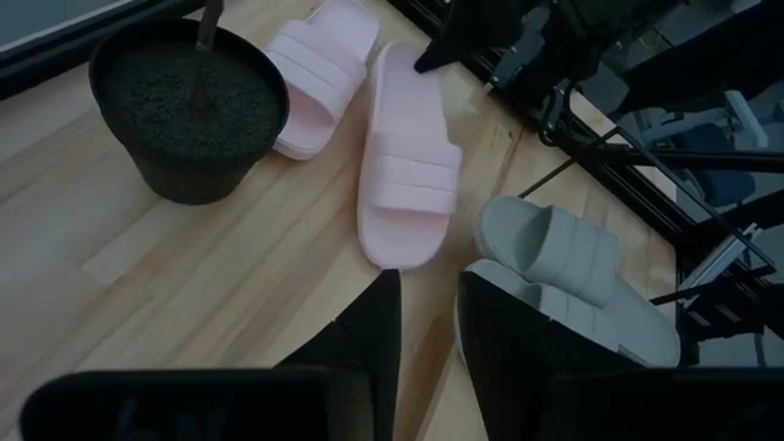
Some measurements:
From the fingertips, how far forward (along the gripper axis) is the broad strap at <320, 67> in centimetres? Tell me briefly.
31.9 cm or so.

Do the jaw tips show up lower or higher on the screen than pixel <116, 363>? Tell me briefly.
In the image, the jaw tips appear higher than pixel <116, 363>.

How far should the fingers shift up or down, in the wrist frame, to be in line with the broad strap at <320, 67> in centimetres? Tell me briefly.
Looks like 6.7 cm up.

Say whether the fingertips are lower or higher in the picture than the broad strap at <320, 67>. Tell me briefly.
The fingertips are lower in the picture.

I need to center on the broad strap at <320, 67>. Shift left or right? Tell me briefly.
Easy: left.

